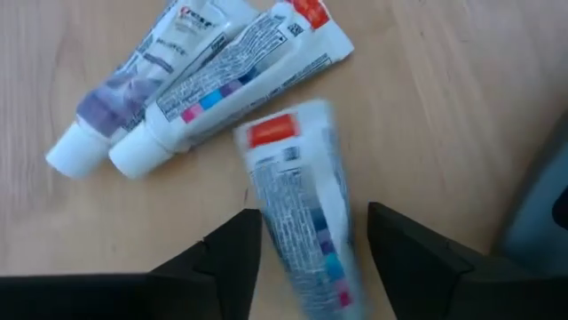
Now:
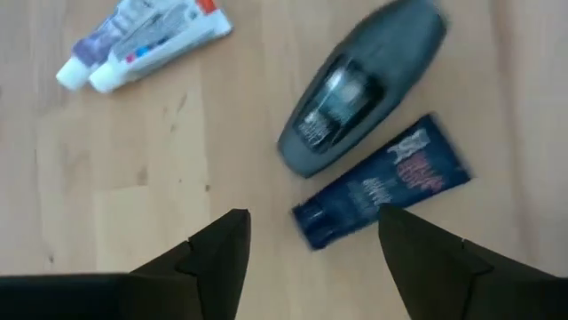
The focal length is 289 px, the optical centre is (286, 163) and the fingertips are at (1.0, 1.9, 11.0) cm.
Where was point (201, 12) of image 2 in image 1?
[307, 25]
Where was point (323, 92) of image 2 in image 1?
out of view
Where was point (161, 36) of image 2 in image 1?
[244, 70]
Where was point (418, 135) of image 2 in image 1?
out of view
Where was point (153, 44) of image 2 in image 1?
[231, 83]
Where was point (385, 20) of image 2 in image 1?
out of view
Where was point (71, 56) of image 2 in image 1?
[74, 120]
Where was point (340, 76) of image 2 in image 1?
out of view
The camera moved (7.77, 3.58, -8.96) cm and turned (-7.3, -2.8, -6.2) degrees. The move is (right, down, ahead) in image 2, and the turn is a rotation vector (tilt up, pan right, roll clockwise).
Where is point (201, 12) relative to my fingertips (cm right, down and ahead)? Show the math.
In image 1: (307, 25)
Lens distortion: small
With the camera's turn undone = (307, 25) rotated by (7.3, 2.8, 6.2) degrees = (341, -20)
Disparity in x = 341 - 201 = 140 px
Pixels from centre = 341 - 286 = 55 px
Depth = (focal length · move right - pixels from centre · move ahead) / disparity = (289 · 7.77 - 55 · (-8.96)) / 140 = (2245.53 - (-492.8)) / 140 = 2738.33 / 140 = 19.6 cm
Right of the camera = (x - centre x) · depth / focal length = (201 - 286) · 19.6 / 289 = -5.8 cm
Down from the camera = (y - centre y) · depth / focal length = (12 - 163) · 19.6 / 289 = -10.2 cm
From the fingertips = (right, down, depth) - fingertips = (-5.8, -10.2, 19.6) - (1.0, 1.9, 11.0) = (-6.8, -12.1, 8.6) cm
Is that point where the fingertips would close? no
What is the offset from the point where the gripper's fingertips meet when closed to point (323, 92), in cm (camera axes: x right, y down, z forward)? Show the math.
In image 1: out of view, so can't triangulate
Depth by eye ≈ 16.1 cm
Right of the camera = (x - centre x) · depth / focal length = (323 - 286) · 16.1 / 289 = 2.1 cm
Down from the camera = (y - centre y) · depth / focal length = (92 - 163) · 16.1 / 289 = -4.0 cm
From the fingertips = (right, down, depth) - fingertips = (2.1, -4.0, 16.1) - (1.0, 1.9, 11.0) = (1.1, -5.9, 5.1) cm
Is that point where the fingertips would close? no
